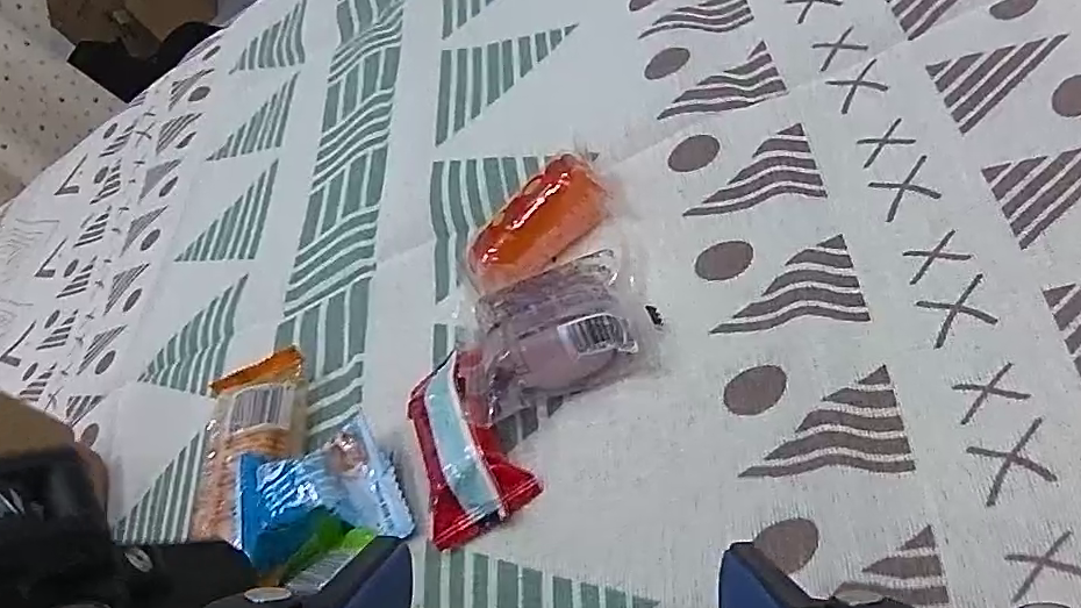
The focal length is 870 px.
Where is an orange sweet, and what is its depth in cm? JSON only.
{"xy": [542, 216], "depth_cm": 27.9}
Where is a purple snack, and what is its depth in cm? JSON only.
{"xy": [565, 338], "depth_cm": 23.9}
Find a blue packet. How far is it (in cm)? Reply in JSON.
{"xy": [309, 495], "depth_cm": 24.6}
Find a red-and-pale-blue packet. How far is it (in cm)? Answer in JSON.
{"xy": [472, 460], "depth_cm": 24.0}
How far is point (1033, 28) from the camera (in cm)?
22.7
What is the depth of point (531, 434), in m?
0.25
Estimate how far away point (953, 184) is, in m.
0.22
